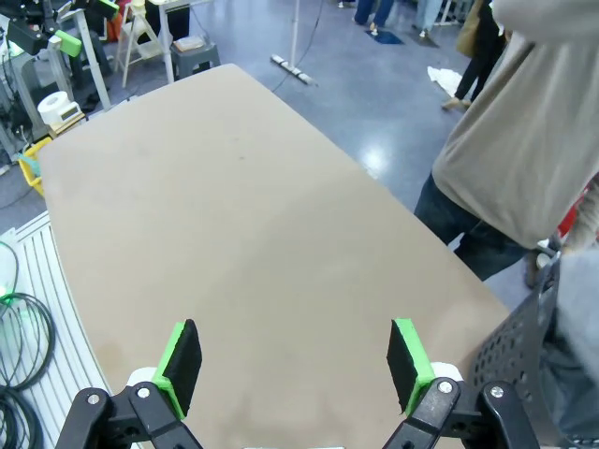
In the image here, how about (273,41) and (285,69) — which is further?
(273,41)

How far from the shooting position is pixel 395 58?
278.7cm

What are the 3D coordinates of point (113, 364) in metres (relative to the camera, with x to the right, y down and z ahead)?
(-0.274, 0.190, 0.420)

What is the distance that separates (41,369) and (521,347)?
0.809 m

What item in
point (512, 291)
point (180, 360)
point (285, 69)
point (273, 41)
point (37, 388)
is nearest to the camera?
point (180, 360)

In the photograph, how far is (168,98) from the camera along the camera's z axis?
766 mm

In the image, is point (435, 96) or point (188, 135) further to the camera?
point (435, 96)

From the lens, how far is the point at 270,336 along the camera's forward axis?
0.470 m

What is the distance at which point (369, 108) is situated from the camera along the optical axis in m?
2.261

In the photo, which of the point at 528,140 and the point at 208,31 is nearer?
the point at 528,140

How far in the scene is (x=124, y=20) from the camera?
6.985 feet

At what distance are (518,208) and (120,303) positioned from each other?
753 millimetres

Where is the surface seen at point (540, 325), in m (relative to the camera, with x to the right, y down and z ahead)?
(0.245, 0.093, 0.278)

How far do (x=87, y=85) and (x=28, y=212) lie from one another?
123.4cm

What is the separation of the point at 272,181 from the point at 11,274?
0.668 metres

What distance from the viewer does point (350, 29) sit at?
307.9 centimetres

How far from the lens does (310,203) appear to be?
0.608 m

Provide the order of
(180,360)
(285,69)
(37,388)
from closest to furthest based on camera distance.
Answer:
(180,360) < (37,388) < (285,69)

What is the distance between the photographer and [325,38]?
2.887 meters

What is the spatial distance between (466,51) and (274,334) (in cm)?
257.2

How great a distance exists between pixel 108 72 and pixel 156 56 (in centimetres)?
45.7

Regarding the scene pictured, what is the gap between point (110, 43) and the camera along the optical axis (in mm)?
2678

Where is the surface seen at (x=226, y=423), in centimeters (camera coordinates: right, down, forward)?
(-9.8, 25.0, 39.6)
